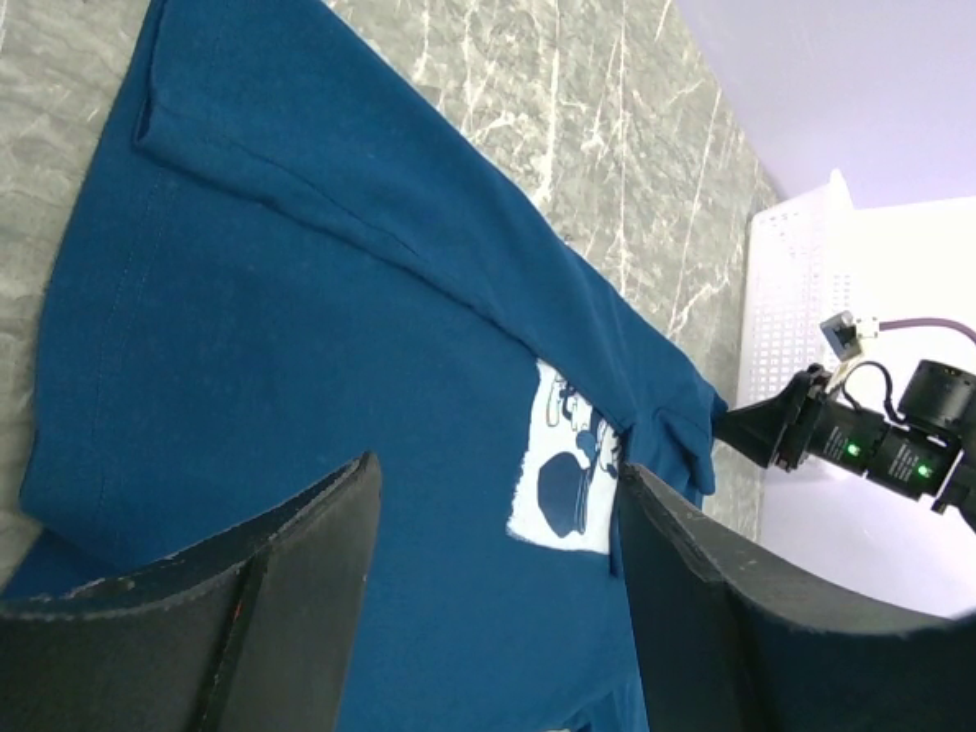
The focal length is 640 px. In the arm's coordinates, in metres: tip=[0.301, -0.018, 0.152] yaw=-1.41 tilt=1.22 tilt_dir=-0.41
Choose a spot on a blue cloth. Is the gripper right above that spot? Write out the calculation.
Blue cloth: pixel (301, 283)
Spot straight below the gripper: (192, 451)
Gap right in the image ≈ 0.045 m
Gap up in the image ≈ 0.069 m
Image right, in the arm's axes = (cos(yaw), sin(yaw)) = (cos(-1.41), sin(-1.41)) = (0.160, -0.987)
Image up, in the arm's axes = (-sin(yaw), cos(yaw)) = (0.987, 0.160)
Move = gap right × image right + gap up × image up = 0.045 × (0.160, -0.987) + 0.069 × (0.987, 0.160) = (0.075, -0.033) m
Target = tip + move = (0.301, -0.018) + (0.075, -0.033) = (0.376, -0.051) m
Distance to move = √(0.075² + (-0.033)²) = 0.082 m
Lined up (within 0.02 m)? 0.082 ≥ 0.02, so no
